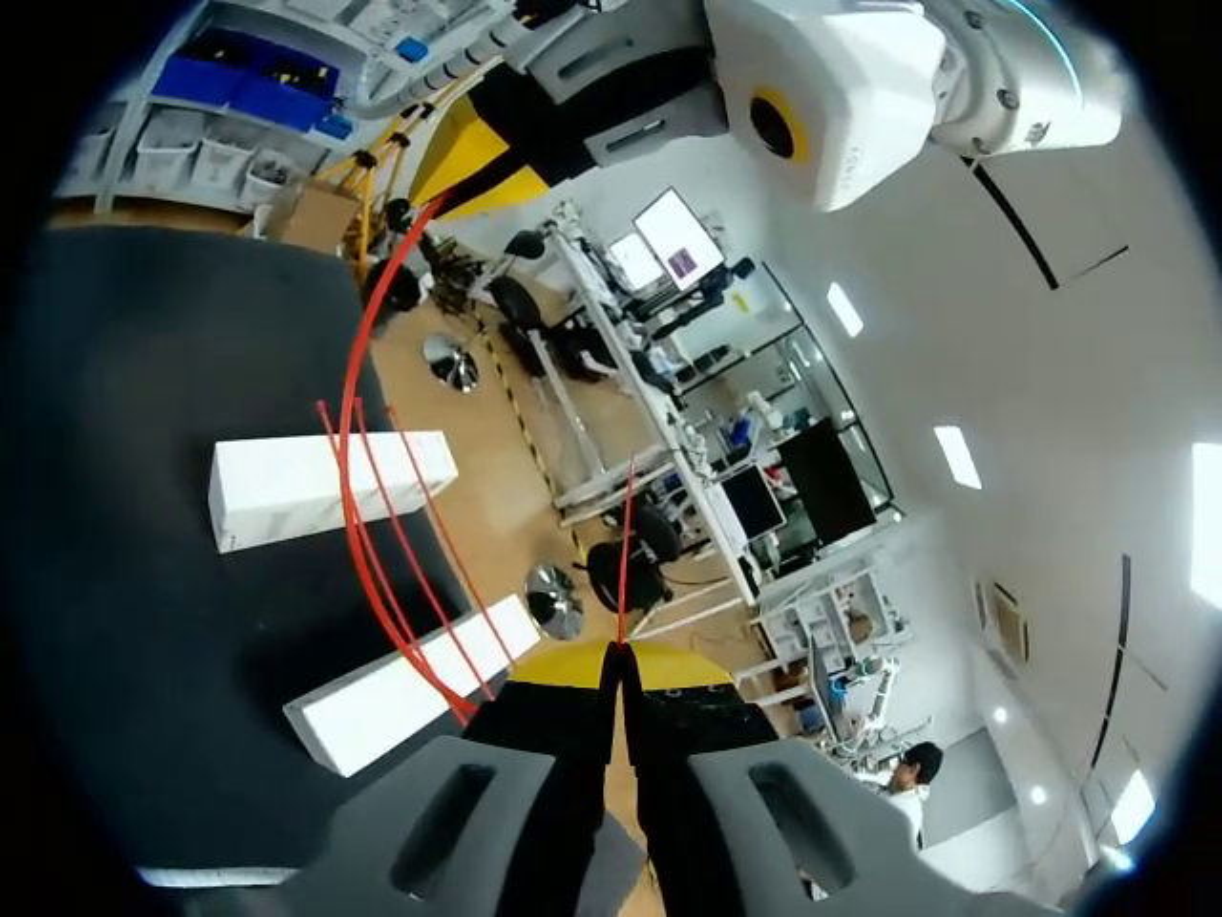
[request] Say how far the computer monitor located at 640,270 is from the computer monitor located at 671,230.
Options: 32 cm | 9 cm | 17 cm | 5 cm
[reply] 32 cm
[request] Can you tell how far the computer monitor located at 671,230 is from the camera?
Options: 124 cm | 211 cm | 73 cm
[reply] 211 cm
